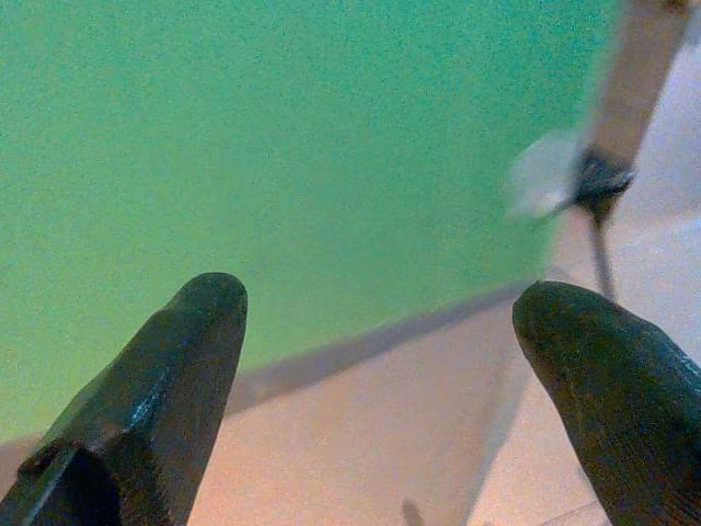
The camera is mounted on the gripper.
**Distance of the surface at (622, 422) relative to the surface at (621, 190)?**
95.1 centimeters

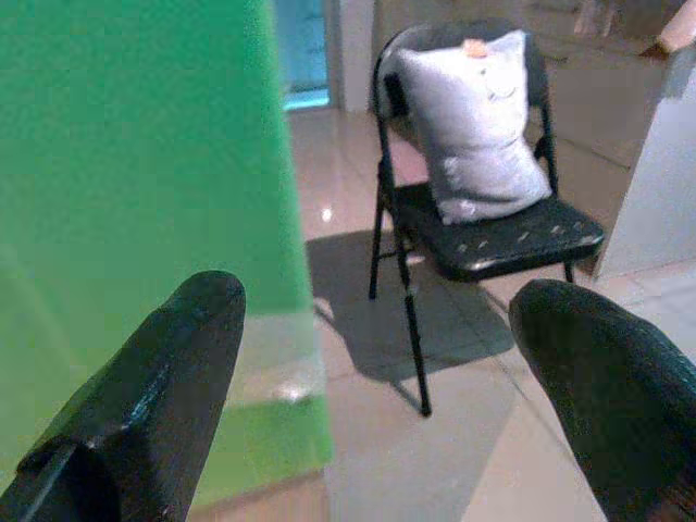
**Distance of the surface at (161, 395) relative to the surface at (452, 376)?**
102.4 centimeters

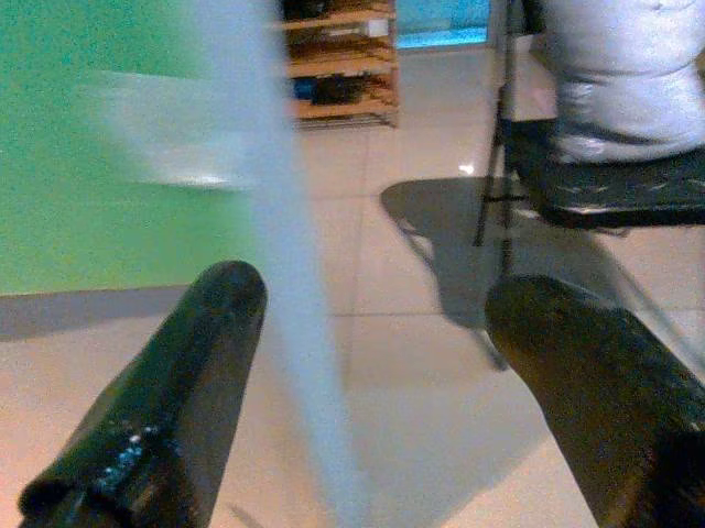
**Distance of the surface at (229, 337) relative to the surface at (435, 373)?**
84.8 centimeters

